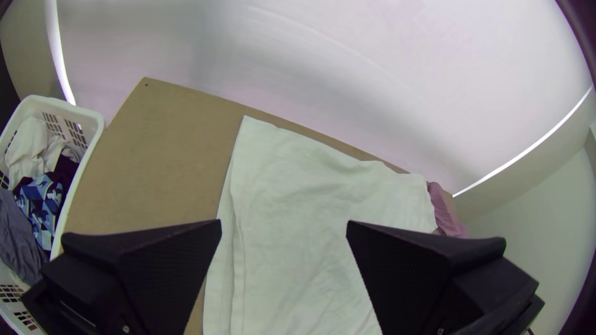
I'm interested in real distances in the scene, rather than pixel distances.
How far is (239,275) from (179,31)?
0.500 metres

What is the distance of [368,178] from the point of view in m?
0.542

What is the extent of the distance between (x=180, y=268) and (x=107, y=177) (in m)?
0.349

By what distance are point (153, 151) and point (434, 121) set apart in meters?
0.729

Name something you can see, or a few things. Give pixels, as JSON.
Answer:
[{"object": "white basket", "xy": [74, 110]}]

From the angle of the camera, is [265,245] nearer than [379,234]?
No

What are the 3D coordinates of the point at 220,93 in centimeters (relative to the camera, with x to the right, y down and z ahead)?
(-16.0, -20.1, 50.8)

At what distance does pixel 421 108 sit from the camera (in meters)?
0.488

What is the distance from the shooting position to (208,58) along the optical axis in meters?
0.420

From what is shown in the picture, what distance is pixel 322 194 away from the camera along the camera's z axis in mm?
455

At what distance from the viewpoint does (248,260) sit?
1.085ft

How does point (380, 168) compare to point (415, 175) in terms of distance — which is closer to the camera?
point (380, 168)

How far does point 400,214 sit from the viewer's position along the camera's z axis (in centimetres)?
53.3

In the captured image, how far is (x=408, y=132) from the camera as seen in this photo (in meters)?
0.573

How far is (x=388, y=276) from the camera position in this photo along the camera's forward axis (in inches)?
2.68

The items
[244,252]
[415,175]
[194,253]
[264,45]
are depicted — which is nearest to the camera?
[194,253]

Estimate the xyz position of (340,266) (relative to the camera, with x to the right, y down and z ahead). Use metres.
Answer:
(0.115, 0.189, 0.387)

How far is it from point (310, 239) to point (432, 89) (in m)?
0.481
